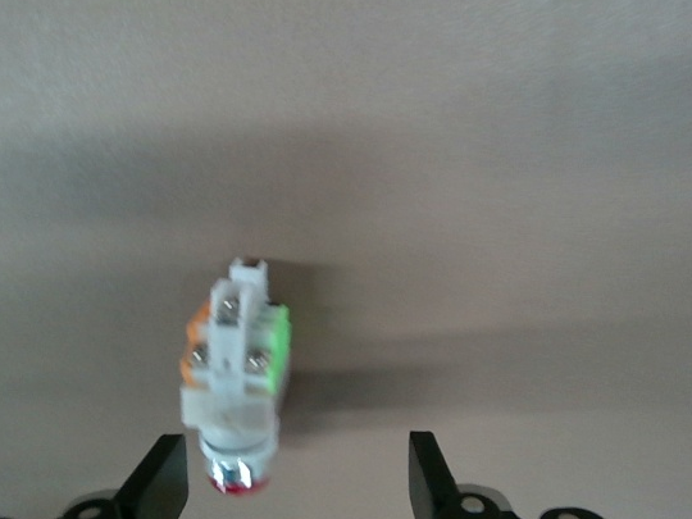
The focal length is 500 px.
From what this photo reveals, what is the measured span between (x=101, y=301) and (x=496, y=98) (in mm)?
162

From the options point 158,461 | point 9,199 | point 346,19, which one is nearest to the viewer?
point 158,461

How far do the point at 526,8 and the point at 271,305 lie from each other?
0.129 m

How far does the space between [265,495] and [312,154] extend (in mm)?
151

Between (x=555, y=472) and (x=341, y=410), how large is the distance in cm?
9.4

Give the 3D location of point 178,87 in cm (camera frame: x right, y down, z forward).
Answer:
(-5.6, -5.7, 16.4)

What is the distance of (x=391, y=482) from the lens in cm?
21.4

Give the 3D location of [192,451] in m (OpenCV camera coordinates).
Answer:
(-0.067, 0.084, 0.212)

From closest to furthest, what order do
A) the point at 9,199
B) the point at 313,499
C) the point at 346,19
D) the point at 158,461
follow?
the point at 158,461, the point at 346,19, the point at 9,199, the point at 313,499

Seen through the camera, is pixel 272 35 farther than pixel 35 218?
No

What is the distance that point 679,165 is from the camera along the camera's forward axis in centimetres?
16.8

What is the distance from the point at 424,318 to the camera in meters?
0.188

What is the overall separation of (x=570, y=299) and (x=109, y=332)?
0.584 ft

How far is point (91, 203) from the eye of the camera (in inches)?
6.99

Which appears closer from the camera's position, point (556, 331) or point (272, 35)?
point (272, 35)

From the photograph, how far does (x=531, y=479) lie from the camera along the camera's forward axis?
21.1 cm

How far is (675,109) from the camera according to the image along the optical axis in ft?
0.533

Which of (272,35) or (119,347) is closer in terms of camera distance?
(272,35)

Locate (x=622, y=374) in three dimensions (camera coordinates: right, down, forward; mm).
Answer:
(106, 45, 193)

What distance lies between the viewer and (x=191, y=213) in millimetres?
178

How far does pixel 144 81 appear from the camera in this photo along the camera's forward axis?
16.4 centimetres

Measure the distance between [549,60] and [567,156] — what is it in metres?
0.031

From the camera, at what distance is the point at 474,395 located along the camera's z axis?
19.8cm
